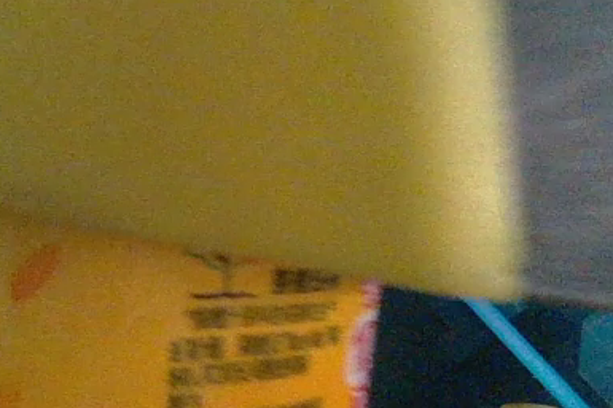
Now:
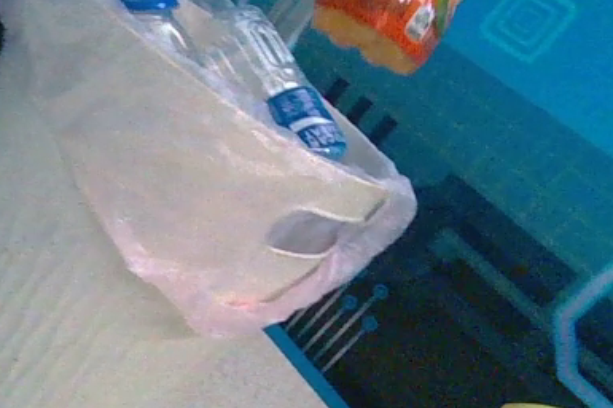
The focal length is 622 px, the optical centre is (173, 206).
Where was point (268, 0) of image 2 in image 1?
out of view
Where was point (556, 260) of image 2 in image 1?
hidden
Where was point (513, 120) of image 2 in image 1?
out of view
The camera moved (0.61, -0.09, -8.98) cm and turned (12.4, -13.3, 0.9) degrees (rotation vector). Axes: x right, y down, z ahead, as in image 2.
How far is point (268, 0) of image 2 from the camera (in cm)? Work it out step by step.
Match in image 1: out of view, so can't triangulate
Estimated depth ~ 84.5 cm
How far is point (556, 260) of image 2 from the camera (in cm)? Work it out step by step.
Match in image 1: hidden, so can't triangulate
Estimated depth ~ 65.9 cm
